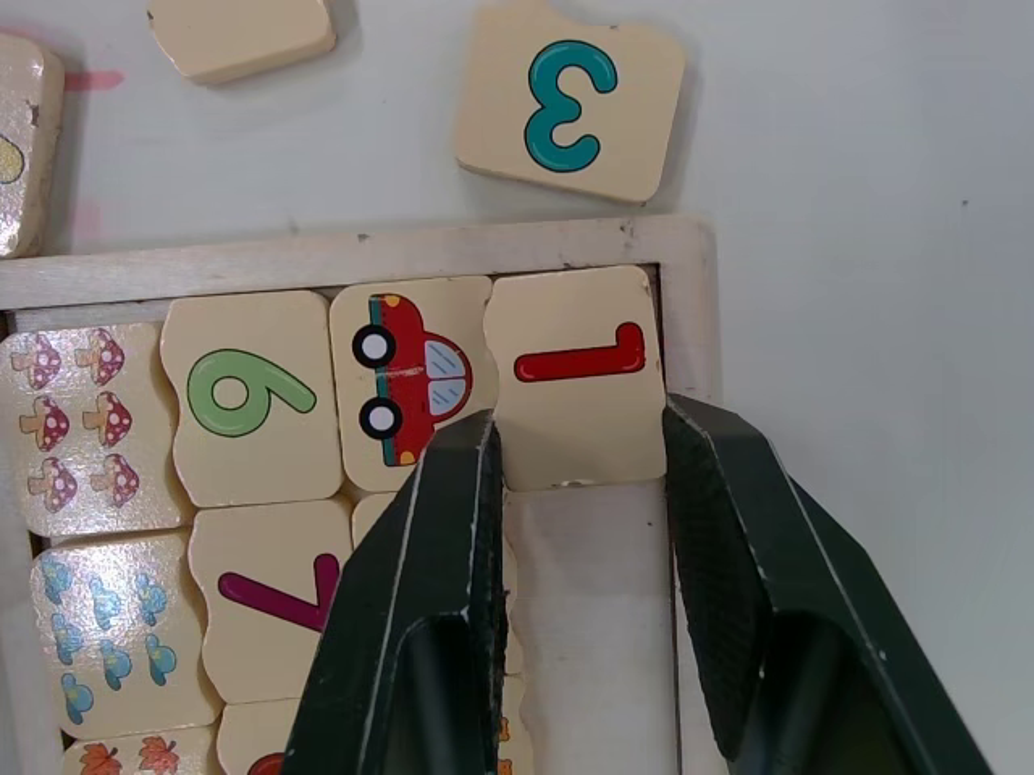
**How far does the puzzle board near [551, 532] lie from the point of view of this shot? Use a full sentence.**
The camera is separated from the puzzle board near [551, 532] by 11 cm.

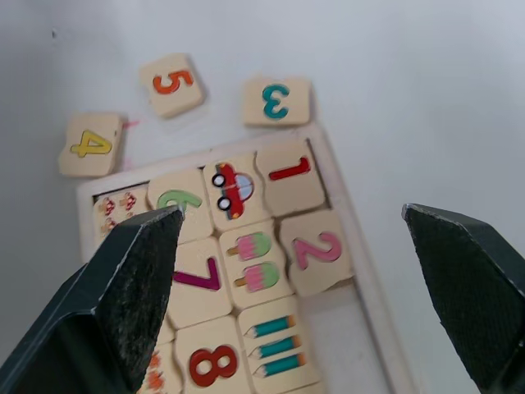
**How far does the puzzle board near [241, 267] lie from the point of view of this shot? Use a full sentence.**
The camera is separated from the puzzle board near [241, 267] by 14 cm.

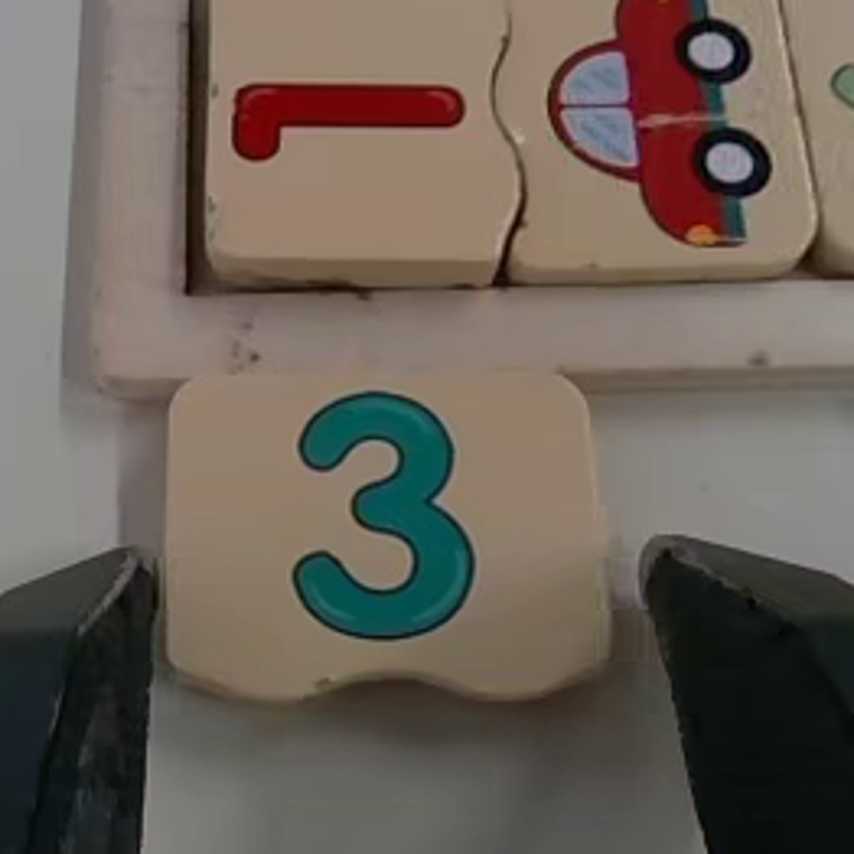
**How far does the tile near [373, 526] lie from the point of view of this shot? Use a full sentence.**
The camera is separated from the tile near [373, 526] by 10 cm.

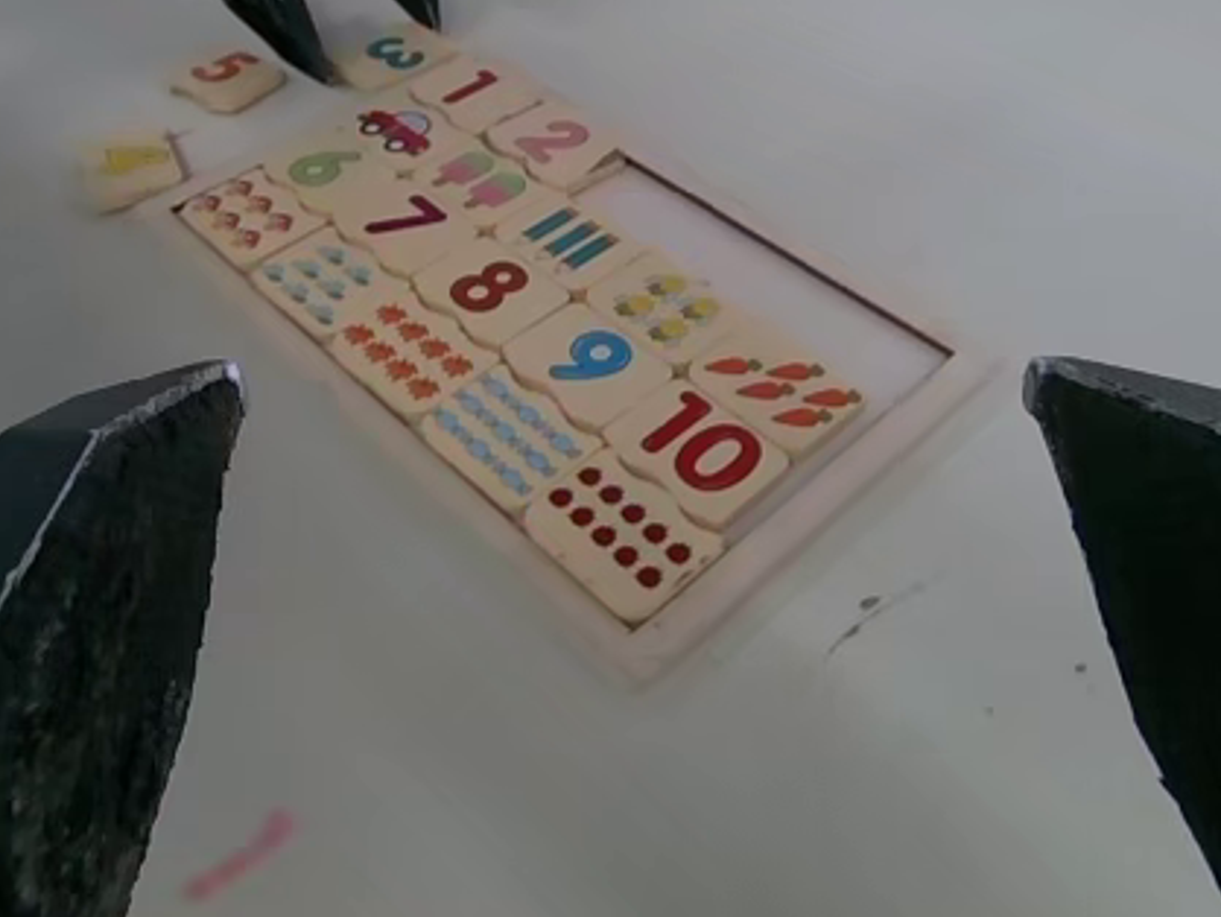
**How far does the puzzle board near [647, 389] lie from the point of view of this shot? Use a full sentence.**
The camera is separated from the puzzle board near [647, 389] by 27 cm.

